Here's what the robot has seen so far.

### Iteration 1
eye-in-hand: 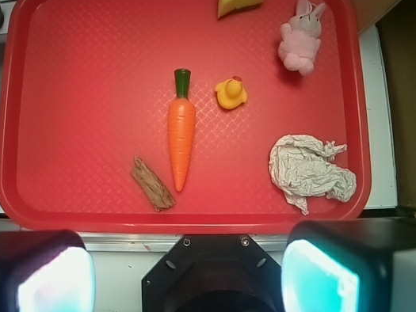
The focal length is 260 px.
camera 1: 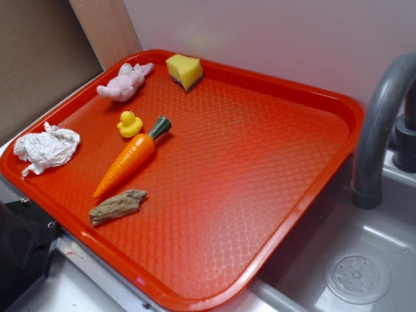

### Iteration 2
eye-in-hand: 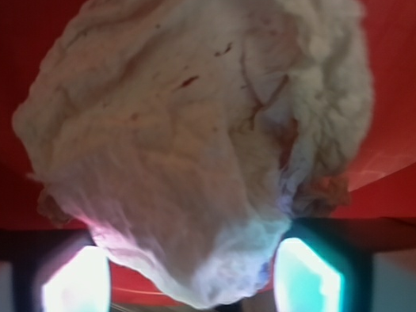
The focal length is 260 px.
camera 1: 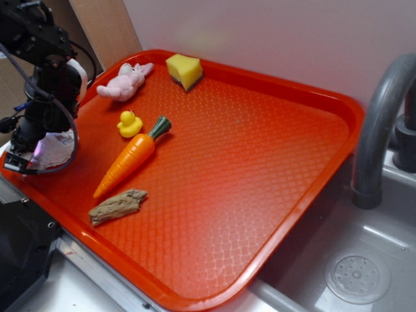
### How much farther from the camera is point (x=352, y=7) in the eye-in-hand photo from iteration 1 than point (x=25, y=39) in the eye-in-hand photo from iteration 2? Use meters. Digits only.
0.262

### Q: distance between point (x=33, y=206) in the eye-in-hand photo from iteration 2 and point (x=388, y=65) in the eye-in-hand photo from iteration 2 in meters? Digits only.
0.097

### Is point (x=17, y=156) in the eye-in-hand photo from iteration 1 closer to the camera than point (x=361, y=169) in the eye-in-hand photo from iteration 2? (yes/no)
no

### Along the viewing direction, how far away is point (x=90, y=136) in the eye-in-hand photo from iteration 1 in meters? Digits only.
0.287

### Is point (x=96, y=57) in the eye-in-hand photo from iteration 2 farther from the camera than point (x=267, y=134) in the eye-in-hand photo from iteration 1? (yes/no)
no

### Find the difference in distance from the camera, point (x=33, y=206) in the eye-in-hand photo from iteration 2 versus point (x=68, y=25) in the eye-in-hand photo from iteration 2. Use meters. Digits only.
0.023

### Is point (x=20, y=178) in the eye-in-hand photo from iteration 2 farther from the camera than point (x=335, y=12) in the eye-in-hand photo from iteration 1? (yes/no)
no

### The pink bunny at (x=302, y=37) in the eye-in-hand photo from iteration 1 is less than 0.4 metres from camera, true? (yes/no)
yes

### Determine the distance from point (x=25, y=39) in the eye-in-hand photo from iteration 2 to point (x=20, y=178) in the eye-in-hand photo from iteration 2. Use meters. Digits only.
0.038

